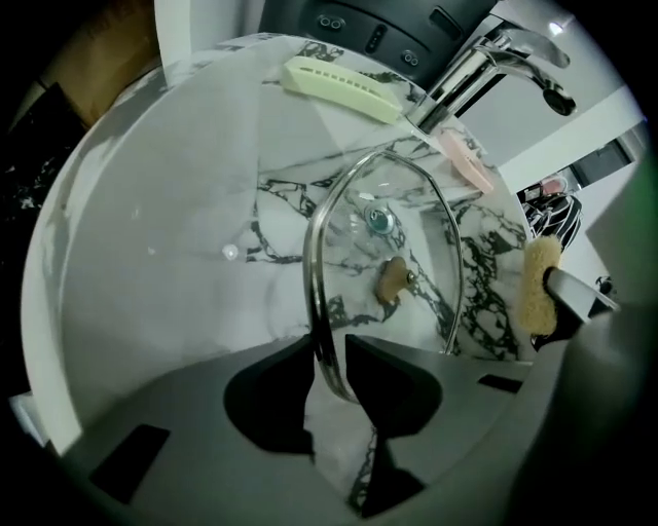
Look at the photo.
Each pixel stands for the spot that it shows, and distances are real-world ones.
[INFO] d(the spot at pixel (470, 290), the spot at pixel (284, 248)): 36 cm
[INFO] camera proximity the spot at pixel (284, 248) vs the spot at pixel (369, 231): The spot at pixel (284, 248)
[INFO] the spot at pixel (396, 209) distance from viewpoint: 28 cm
[INFO] the spot at pixel (352, 259) camera range: 21 cm
[INFO] closer to camera (the spot at pixel (470, 290) vs the spot at pixel (303, 165)): The spot at pixel (303, 165)
[INFO] the spot at pixel (416, 199) depth from viewpoint: 26 cm
[INFO] direct distance the spot at pixel (303, 165)–the spot at pixel (416, 199): 21 cm
